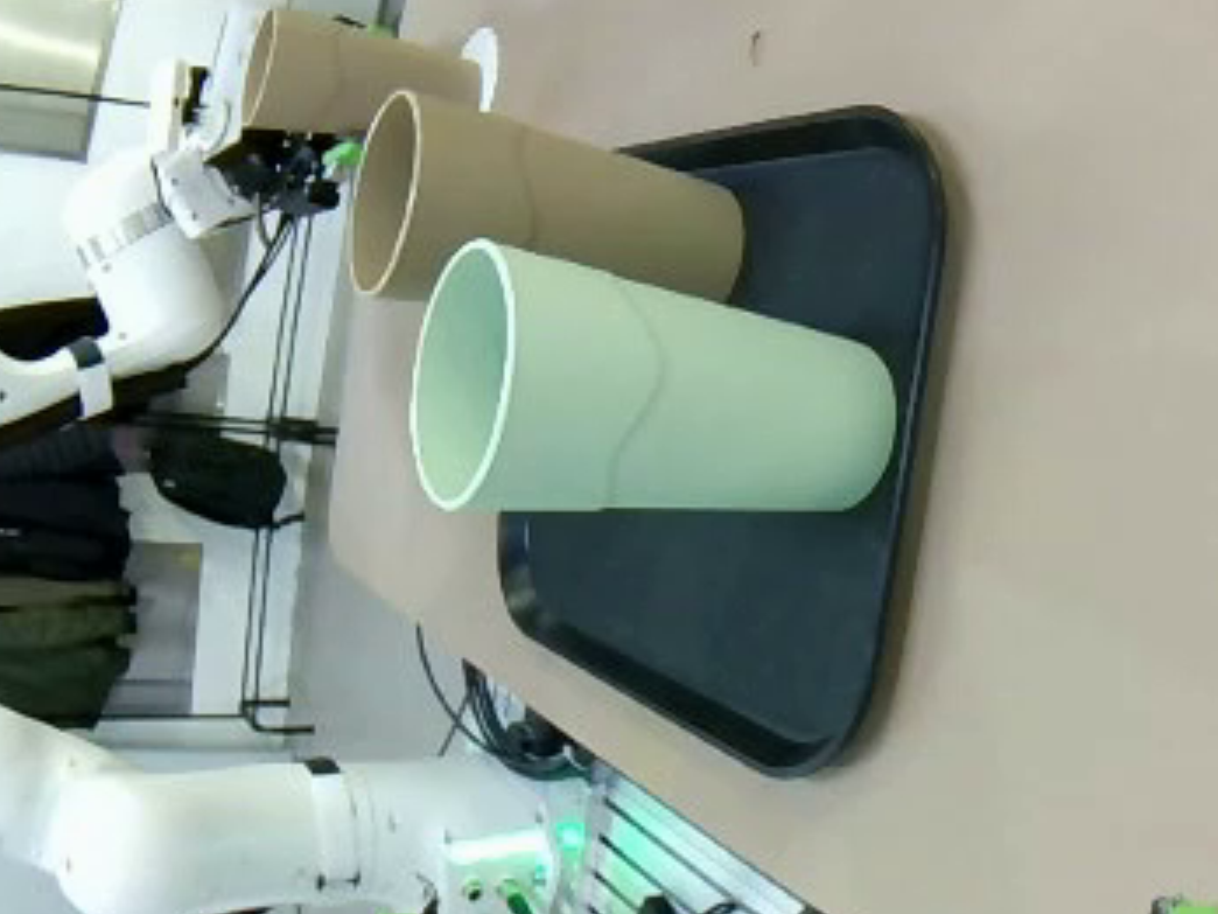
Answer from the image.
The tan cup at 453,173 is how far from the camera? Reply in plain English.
Close to 18.1 in.
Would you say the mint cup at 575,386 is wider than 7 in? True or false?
false
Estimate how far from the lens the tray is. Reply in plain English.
That's 21.5 in.
